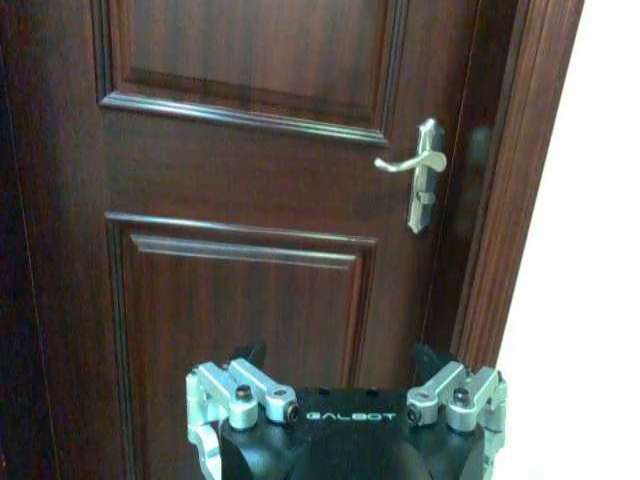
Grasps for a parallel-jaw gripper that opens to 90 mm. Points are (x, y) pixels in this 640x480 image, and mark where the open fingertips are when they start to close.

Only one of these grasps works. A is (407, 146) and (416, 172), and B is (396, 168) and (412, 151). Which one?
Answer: A

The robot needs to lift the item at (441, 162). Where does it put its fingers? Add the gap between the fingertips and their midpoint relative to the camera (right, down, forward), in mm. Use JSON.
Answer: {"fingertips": [[403, 173], [405, 146]], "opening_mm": 34, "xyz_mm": [131, -102, 531]}

